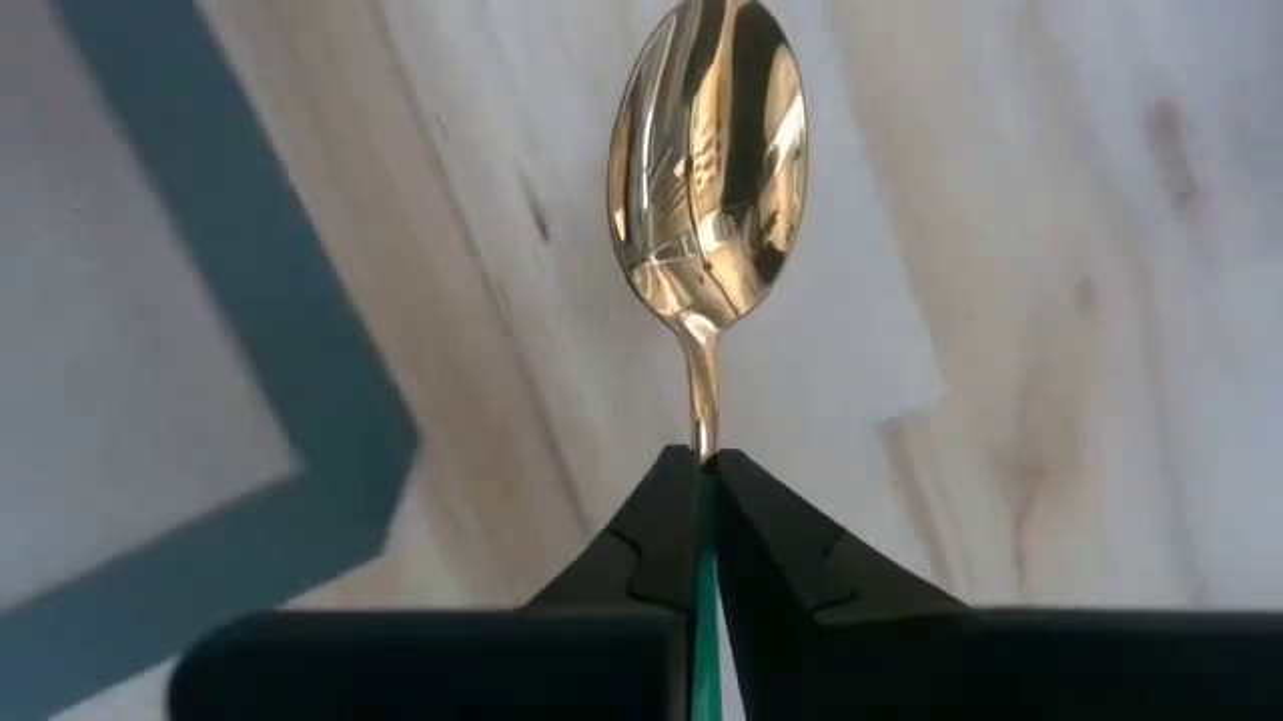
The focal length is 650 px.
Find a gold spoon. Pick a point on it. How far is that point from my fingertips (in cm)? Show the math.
Where the fingertips would meet: at (705, 474), depth ≈ 10.9 cm
Gold spoon: at (706, 183), depth ≈ 10.1 cm
Forward = object depth - fingertip depth = 10.1 - 10.9 = -0.8 cm
Right of the fingertips ≈ -0.1 cm
Down from the fingertips ≈ -4.7 cm
Distance = √(forward² + right² + down²) = √((-0.8)² + (-0.1)² + (-4.7)²) = 4.8 cm
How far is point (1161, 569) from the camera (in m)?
0.172
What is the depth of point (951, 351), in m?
0.161
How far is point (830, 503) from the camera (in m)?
0.159
